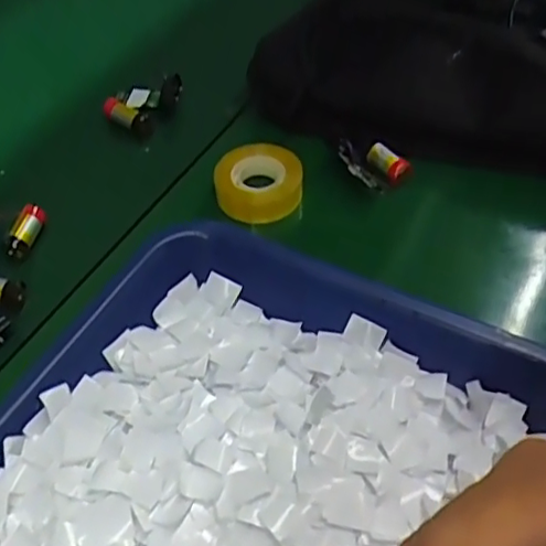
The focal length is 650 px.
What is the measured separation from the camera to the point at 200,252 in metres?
0.371

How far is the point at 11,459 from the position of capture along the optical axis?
0.956ft

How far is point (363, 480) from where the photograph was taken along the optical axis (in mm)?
284

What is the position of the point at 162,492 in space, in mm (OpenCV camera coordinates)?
(-47, 94, 274)

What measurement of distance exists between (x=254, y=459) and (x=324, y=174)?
0.230 m

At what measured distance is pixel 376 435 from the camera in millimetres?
304

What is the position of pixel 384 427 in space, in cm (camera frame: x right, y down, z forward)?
(5.3, 7.3, 30.7)

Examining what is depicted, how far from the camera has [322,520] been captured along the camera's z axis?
269 mm

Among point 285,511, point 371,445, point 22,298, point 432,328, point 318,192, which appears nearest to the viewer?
point 285,511

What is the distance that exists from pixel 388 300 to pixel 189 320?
10.9cm

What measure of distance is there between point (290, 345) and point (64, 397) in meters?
0.117

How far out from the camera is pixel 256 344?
34.4 centimetres

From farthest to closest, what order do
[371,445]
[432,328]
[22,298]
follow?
[22,298], [432,328], [371,445]

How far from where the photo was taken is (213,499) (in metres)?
0.271

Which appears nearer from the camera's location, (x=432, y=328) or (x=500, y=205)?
(x=432, y=328)

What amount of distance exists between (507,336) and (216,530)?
16.5cm

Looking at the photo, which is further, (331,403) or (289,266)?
(289,266)

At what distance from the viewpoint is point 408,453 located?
29.8cm

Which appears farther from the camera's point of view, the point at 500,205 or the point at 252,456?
the point at 500,205

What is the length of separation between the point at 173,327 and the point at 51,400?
75mm

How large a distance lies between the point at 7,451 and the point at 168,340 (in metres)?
0.095

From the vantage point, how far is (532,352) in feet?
1.026

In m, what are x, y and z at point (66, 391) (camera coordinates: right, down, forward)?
(-0.102, 0.058, 0.316)
